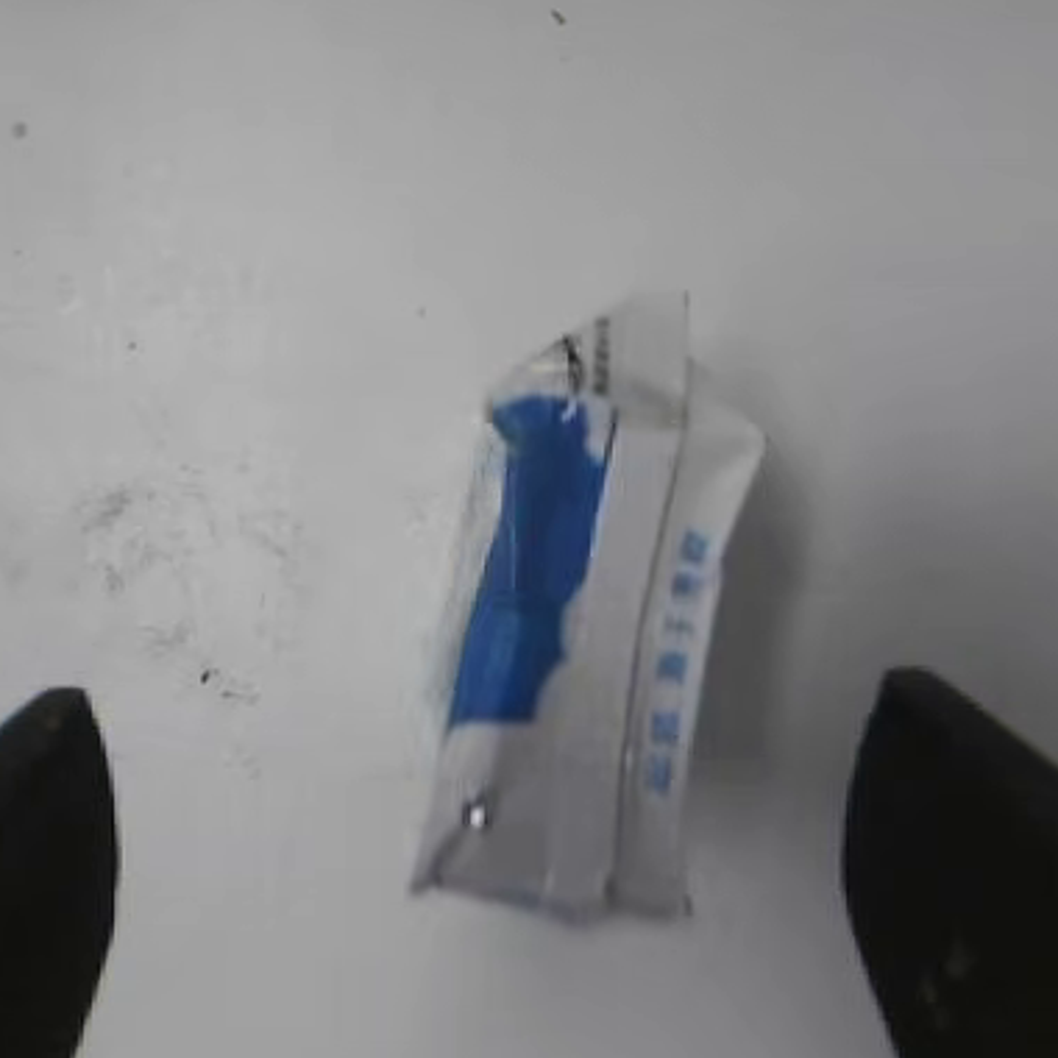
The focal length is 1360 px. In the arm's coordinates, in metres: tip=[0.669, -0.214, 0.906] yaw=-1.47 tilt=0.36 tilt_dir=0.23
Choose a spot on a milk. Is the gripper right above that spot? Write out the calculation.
Milk: pixel (577, 625)
Where the gripper would land: (497, 689)
Error right in the picture ≈ 0.010 m
Error up in the picture ≈ 0.007 m
Picture right, in the arm's axes = (cos(yaw), sin(yaw)) = (cos(-1.47), sin(-1.47)) = (0.101, -0.995)
Picture up, in the arm's axes = (-sin(yaw), cos(yaw)) = (0.995, 0.101)
Move = error right · picture right + error up · picture up = 0.010 · (0.101, -0.995) + 0.007 · (0.995, 0.101) = (0.008, -0.009) m
Goal = tip + move = (0.669, -0.214) + (0.008, -0.009) = (0.677, -0.223) m
Length of the move = √(0.008² + (-0.009)²) = 0.012 m
Lined up (within 0.02 m)? 0.012 < 0.02, so yes
